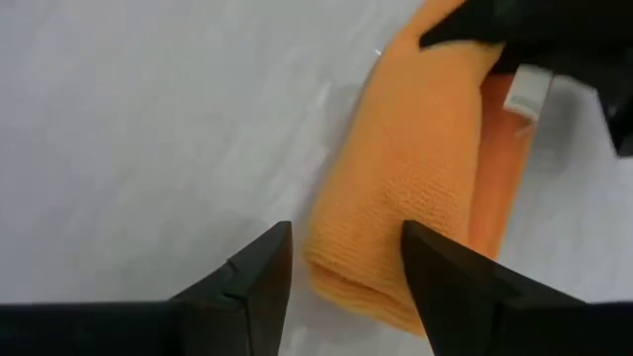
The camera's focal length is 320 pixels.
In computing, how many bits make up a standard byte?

A standard byte is made up of eight bits.

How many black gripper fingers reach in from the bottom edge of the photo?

Two black gripper fingers reach in from the bottom edge.

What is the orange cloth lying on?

The orange cloth is on a pale grey or white surface.

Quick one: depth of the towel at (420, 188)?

0.118 metres.

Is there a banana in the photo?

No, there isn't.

